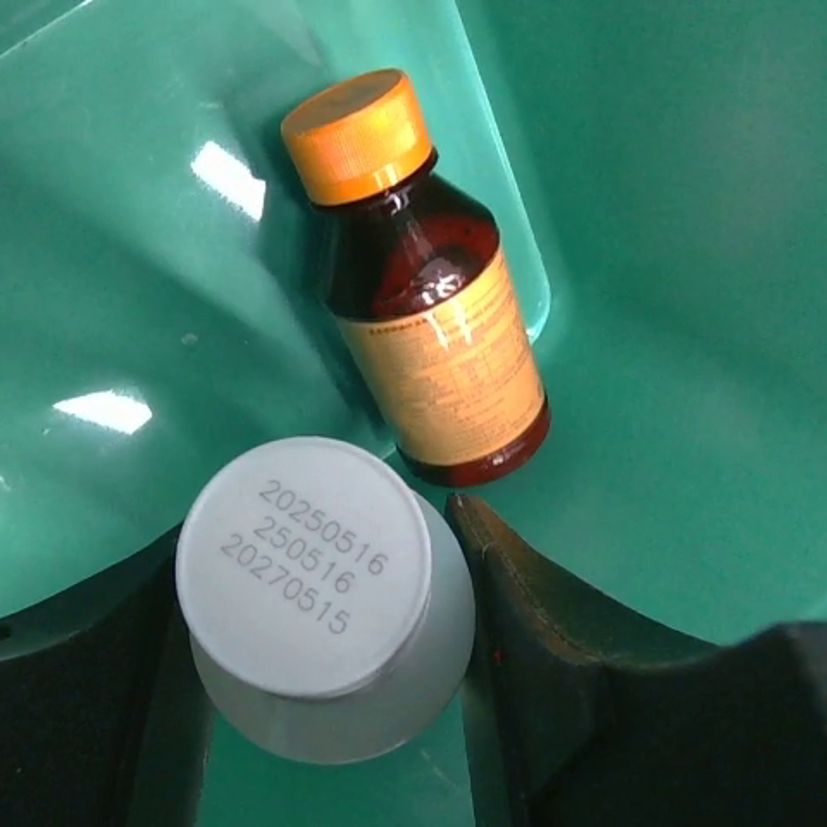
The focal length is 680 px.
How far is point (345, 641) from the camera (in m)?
0.084
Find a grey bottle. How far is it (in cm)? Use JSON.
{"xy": [304, 569], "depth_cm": 8.8}
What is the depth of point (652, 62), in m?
0.129
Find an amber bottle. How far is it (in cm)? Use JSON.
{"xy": [435, 336], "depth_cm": 15.0}
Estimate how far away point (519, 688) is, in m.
0.079
